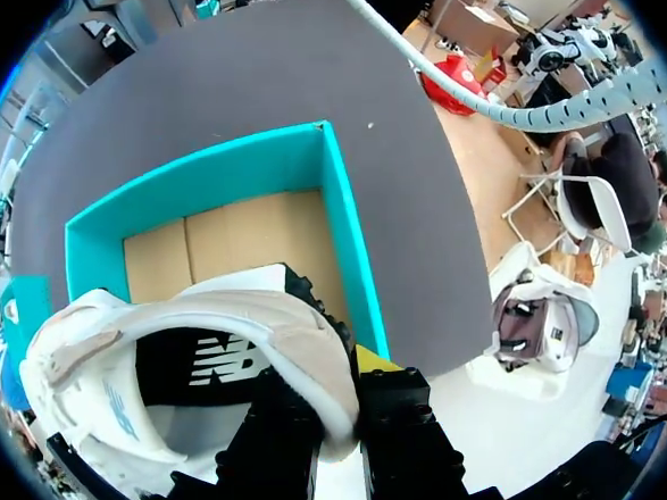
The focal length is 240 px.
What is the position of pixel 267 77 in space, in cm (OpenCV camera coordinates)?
(-12.4, -31.8, 34.9)

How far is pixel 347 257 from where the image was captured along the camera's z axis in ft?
0.788

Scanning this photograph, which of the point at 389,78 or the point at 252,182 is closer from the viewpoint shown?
the point at 252,182

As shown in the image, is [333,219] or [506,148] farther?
[506,148]

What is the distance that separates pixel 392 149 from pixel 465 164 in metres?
1.138

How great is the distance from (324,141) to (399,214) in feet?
0.575

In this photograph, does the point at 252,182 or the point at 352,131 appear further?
the point at 352,131

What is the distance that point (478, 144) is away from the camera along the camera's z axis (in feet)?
4.029

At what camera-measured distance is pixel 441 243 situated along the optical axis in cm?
34.0

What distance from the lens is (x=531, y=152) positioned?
1.135 m

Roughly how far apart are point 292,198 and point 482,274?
322 mm

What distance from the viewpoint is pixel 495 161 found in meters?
1.224

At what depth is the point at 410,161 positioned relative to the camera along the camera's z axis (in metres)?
0.348

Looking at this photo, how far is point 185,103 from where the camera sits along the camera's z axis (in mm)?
333

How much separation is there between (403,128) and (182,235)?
38.9 centimetres

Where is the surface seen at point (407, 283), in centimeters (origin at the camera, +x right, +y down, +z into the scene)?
(10.5, 4.8, 33.0)

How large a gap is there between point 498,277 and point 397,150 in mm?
698

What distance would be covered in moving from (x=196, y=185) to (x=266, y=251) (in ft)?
0.420

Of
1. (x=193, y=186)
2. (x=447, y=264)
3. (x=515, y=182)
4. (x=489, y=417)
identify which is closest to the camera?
(x=193, y=186)

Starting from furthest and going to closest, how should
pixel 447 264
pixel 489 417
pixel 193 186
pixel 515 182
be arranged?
pixel 515 182
pixel 489 417
pixel 447 264
pixel 193 186

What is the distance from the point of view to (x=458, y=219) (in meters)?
0.346

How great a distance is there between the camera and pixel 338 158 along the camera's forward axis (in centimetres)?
19.2

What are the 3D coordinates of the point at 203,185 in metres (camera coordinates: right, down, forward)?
(-0.149, -0.074, 0.241)
